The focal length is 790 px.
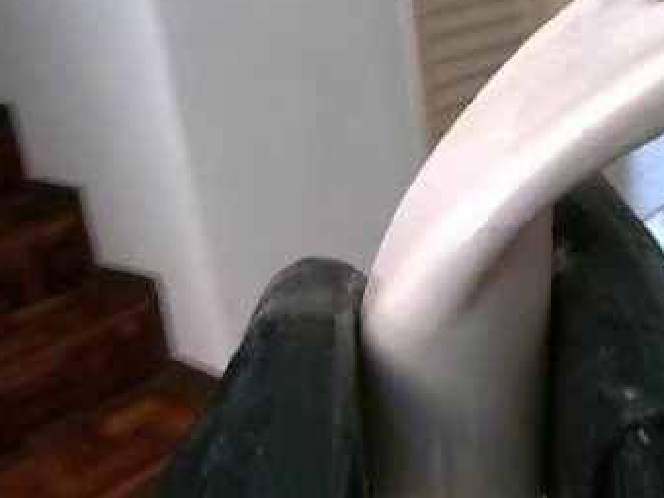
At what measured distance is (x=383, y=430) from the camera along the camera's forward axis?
0.08 metres

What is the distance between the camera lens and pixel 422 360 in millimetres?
72

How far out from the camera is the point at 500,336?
0.227 feet

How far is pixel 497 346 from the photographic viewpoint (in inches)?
2.75

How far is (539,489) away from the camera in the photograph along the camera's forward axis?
0.263ft

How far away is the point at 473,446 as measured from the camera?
0.07 metres

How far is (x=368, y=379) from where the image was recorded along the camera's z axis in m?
0.08
